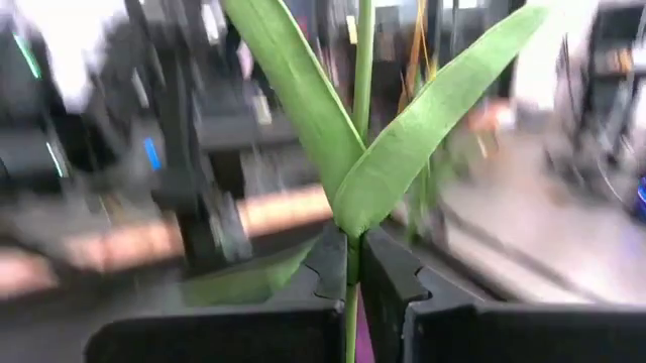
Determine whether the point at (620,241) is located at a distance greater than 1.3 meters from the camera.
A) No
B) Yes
B)
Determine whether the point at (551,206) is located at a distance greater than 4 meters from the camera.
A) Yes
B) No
B)
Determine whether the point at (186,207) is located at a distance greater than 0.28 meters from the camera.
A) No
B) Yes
B)
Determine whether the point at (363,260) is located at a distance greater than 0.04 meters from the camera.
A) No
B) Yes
B)
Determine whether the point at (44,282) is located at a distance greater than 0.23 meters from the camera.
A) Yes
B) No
A)
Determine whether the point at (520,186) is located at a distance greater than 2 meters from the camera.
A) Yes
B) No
A)
